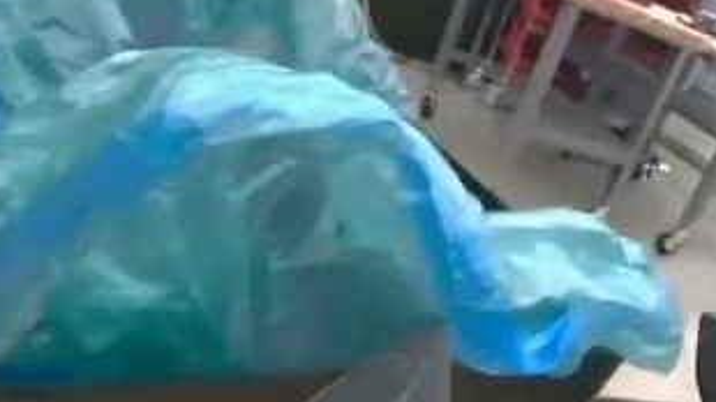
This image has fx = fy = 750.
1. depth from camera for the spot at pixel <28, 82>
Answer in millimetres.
About 202 mm.
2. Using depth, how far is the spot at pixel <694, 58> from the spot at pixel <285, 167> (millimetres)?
About 3509 mm.
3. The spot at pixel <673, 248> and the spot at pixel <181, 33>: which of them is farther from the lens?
The spot at pixel <673, 248>.
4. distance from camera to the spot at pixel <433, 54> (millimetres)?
About 4771 mm.
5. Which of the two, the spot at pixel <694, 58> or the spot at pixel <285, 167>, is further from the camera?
The spot at pixel <694, 58>.
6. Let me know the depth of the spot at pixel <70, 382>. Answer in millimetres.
About 132 mm.
